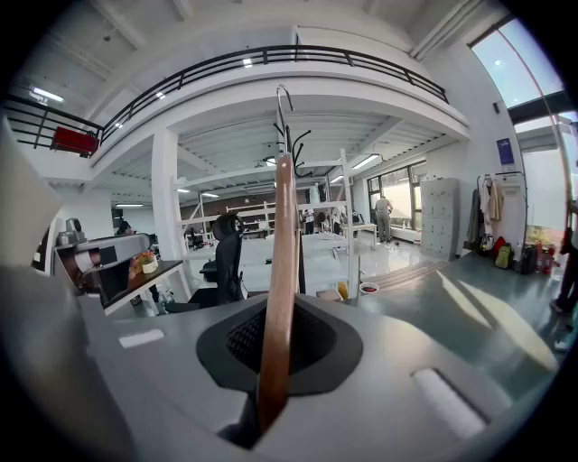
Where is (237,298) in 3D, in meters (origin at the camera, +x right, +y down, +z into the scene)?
(-0.417, 0.573, 0.984)

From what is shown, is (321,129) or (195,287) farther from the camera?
(321,129)

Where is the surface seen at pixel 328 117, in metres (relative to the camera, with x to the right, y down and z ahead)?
(0.637, -1.778, 1.831)

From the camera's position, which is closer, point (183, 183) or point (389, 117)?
point (183, 183)

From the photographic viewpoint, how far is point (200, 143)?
6.711 feet

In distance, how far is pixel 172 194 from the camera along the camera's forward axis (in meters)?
1.291

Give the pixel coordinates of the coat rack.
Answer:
(299,145)

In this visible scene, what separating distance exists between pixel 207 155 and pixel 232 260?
2854 mm

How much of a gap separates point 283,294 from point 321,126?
2801 millimetres

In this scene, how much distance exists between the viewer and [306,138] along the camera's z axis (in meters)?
2.509

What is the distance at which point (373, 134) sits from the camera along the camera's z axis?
2183 millimetres

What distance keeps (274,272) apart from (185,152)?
3.270 meters

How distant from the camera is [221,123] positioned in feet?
5.508

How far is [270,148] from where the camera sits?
9.151 ft

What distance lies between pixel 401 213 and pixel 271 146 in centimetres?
471.3

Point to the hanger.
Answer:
[276, 290]

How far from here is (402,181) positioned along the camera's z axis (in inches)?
144.89

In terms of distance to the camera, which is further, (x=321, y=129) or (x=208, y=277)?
(x=321, y=129)

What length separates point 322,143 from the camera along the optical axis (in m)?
2.739
